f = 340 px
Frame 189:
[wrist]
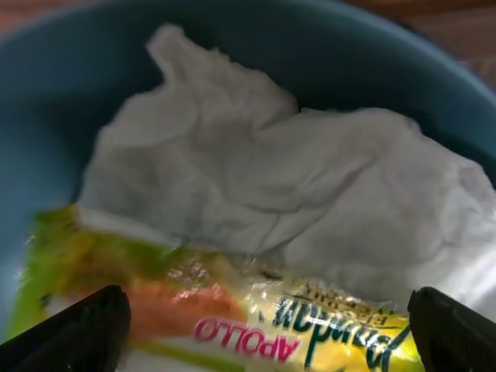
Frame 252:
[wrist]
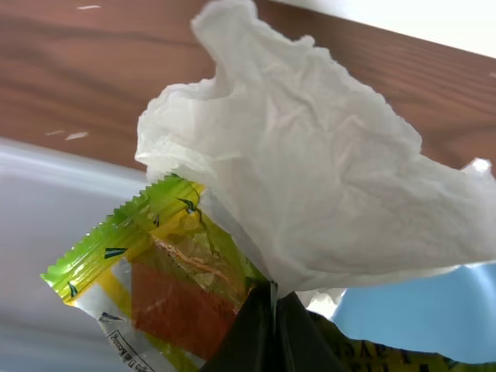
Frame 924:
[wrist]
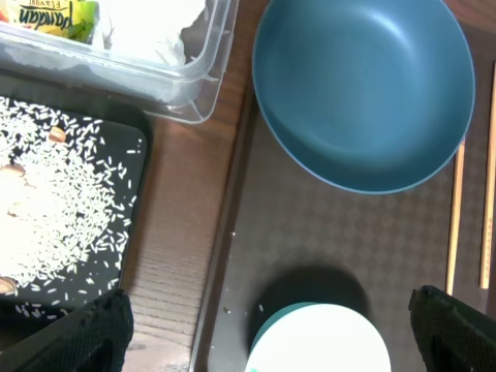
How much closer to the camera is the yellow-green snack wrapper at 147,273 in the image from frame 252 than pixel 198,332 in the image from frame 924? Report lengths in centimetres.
18.9 centimeters
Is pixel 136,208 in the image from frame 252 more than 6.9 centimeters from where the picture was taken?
yes
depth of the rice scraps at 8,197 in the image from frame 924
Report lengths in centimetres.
27.5 centimeters
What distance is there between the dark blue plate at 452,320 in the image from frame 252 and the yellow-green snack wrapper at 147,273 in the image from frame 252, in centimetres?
29.7 centimeters
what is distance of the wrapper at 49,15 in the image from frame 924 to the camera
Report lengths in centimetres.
26.3 centimeters
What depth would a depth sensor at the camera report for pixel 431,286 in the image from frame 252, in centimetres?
28.9 centimeters
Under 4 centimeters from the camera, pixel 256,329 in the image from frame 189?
no
